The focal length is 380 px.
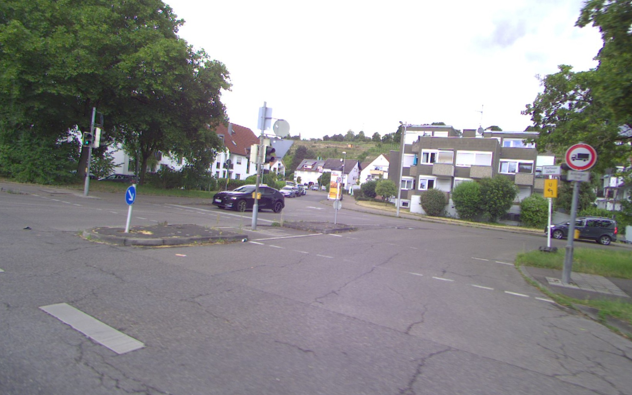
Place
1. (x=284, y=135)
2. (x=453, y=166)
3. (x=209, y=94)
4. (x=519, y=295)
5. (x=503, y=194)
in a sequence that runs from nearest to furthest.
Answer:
(x=519, y=295), (x=284, y=135), (x=209, y=94), (x=503, y=194), (x=453, y=166)

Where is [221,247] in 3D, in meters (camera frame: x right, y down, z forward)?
(-2.15, 1.11, 8.90)

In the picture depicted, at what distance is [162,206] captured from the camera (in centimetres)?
1856

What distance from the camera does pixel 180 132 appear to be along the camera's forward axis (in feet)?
71.7

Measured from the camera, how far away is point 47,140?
19113 mm

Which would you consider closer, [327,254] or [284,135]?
[327,254]

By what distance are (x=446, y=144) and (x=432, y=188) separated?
5.48 m

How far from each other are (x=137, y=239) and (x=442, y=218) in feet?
108

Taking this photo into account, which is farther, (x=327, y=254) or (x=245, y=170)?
(x=245, y=170)

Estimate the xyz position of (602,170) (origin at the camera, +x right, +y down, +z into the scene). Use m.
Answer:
(14.54, -1.33, 18.66)

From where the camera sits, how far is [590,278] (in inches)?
367

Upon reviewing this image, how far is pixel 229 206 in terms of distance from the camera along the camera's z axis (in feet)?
64.9

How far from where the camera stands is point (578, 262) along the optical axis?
10.7 meters

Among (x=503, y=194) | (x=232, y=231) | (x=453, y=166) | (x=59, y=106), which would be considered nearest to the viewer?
(x=232, y=231)

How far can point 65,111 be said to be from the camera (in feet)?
60.6

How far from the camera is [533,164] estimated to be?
4066 centimetres

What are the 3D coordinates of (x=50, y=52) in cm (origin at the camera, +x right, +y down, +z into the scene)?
(-1095, -576, 1635)

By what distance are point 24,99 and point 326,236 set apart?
570 inches

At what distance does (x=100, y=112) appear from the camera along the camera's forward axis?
61.5 feet

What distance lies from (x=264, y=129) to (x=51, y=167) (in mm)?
12675

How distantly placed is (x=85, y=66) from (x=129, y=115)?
3.73 m

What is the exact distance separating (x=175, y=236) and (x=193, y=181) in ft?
64.6
